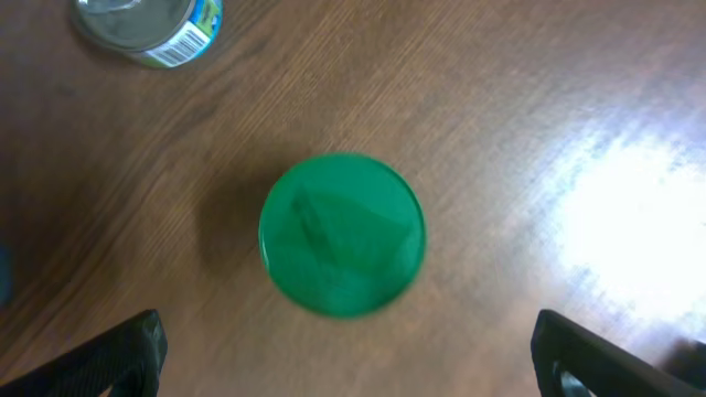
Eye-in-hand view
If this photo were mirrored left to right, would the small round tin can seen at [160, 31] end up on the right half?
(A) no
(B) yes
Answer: B
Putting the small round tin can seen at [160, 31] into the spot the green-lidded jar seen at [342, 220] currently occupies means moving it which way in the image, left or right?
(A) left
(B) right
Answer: B
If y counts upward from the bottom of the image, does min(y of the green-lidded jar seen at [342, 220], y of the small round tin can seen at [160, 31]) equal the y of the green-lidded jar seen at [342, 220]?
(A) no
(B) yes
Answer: B
